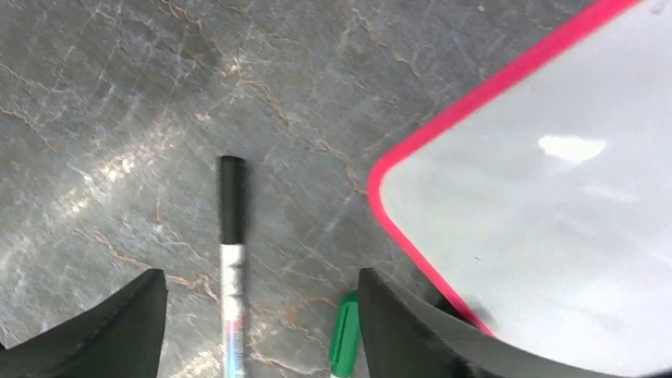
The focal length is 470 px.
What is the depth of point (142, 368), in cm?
12.4
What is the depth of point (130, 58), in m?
0.224
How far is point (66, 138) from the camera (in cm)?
23.2
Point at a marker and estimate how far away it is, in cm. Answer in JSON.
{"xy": [233, 255], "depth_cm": 23.2}
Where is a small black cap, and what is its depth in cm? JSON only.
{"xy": [233, 206], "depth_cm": 22.7}
